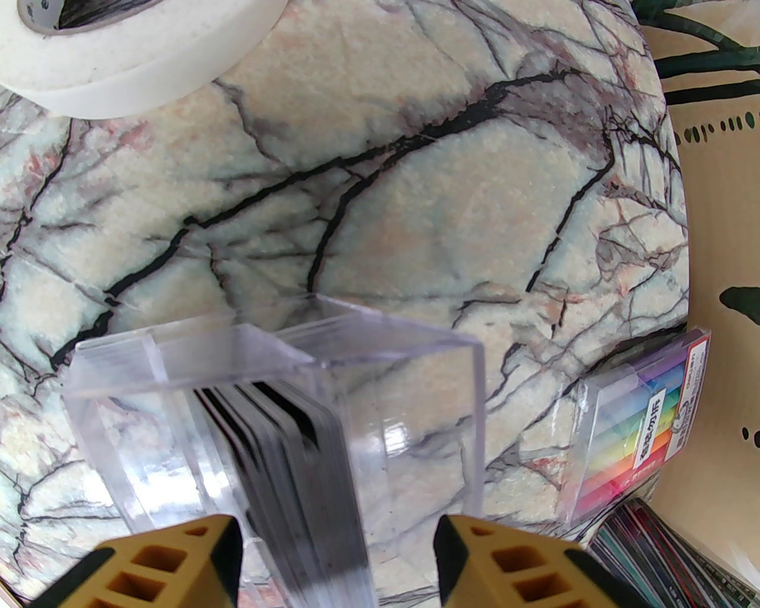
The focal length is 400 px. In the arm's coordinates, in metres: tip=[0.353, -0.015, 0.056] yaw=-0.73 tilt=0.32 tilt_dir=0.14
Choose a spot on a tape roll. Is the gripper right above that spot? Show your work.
Tape roll: at (135, 62)
Going straight down, the gripper lands at: (352, 505)
Error right in the image ~ -0.050 m
Error up in the image ~ 0.113 m
Image right, in the arm's axes = (cos(yaw), sin(yaw)) = (cos(-0.73), sin(-0.73)) = (0.745, -0.667)
Image up, in the arm's axes = (-sin(yaw), cos(yaw)) = (0.667, 0.745)
Move = error right * image right + error up * image up = -0.050 * (0.745, -0.667) + 0.113 * (0.667, 0.745) = (0.038, 0.118) m
Target = tip + move = (0.353, -0.015) + (0.038, 0.118) = (0.391, 0.103) m
Distance to move = sqrt(0.038**2 + 0.118**2) = 0.124 m
Lined up (within 0.02 m)? 0.124 >= 0.02, so no
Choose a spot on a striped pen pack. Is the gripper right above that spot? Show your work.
Striped pen pack: at (637, 408)
Going straight down, the gripper lands at: (352, 505)
Error right in the image ~ 0.168 m
Error up in the image ~ -0.024 m (measured parallel to the ground, though from here the point appears above the landing spot)
Image right, in the arm's axes = (cos(yaw), sin(yaw)) = (cos(-0.73), sin(-0.73)) = (0.745, -0.667)
Image up, in the arm's axes = (-sin(yaw), cos(yaw)) = (0.667, 0.745)
Move = error right * image right + error up * image up = 0.168 * (0.745, -0.667) + (-0.024) * (0.667, 0.745) = (0.109, -0.130) m
Target = tip + move = (0.353, -0.015) + (0.109, -0.130) = (0.462, -0.145) m
Distance to move = sqrt(0.109**2 + (-0.130)**2) = 0.170 m
Lined up (within 0.02 m)? 0.170 >= 0.02, so no
